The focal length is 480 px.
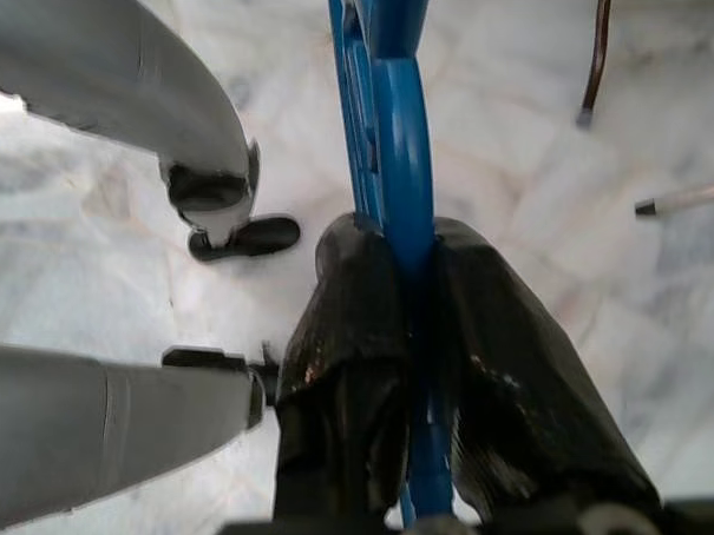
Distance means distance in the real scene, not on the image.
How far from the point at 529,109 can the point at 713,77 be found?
35.3 cm

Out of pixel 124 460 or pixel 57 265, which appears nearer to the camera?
pixel 124 460

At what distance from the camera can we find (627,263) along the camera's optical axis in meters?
0.814

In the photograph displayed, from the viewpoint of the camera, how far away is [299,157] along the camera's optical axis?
2.729 feet

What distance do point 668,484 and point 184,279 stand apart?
2.644ft

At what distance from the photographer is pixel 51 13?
251 mm

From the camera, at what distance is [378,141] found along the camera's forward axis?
76mm

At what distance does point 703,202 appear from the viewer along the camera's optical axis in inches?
32.85

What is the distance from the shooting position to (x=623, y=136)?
88.9 centimetres

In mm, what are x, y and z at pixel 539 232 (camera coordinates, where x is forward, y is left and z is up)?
(847, -329, 62)

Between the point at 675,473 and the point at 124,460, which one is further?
the point at 675,473

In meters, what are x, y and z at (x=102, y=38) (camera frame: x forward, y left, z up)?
(0.276, 0.147, 0.133)

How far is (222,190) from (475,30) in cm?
80.7

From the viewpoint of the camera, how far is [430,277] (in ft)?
0.246

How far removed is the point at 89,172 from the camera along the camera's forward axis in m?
0.850

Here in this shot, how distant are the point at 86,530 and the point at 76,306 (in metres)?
0.343

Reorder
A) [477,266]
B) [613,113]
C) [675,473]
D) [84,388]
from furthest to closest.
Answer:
[613,113] > [675,473] > [84,388] > [477,266]

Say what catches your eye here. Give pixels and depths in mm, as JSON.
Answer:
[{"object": "blue bar", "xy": [391, 97], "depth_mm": 73}]
